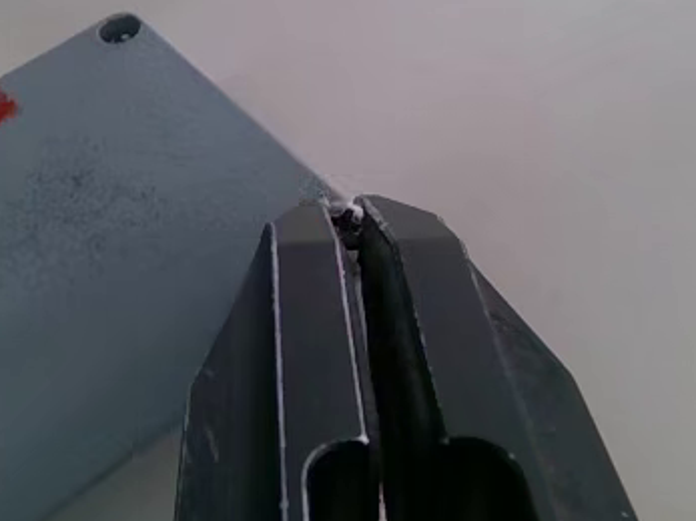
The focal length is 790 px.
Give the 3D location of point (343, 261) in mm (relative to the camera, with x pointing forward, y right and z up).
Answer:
(80, 0, 0)

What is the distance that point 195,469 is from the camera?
6.2cm

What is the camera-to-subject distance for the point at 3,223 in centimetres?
11.4

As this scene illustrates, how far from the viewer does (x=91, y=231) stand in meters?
0.113

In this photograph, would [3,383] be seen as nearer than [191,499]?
No

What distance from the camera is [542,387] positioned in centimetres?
6.8

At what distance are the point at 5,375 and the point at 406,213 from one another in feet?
0.185

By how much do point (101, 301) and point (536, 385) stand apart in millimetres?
63

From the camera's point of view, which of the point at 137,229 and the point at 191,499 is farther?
the point at 137,229

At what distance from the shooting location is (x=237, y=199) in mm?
118

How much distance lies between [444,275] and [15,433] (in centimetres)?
5.9

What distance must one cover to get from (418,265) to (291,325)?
0.014 m

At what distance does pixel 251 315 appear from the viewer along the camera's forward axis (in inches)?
3.03

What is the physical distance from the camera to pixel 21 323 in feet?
0.344

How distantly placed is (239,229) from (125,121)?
3.1cm

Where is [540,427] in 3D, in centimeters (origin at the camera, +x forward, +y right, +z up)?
(6.5, 1.5, -1.3)

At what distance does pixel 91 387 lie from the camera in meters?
0.100

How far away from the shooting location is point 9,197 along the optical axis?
0.383 ft

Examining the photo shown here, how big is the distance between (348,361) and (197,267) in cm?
4.9

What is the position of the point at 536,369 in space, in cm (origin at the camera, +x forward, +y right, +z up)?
(6.9, 1.6, -0.9)
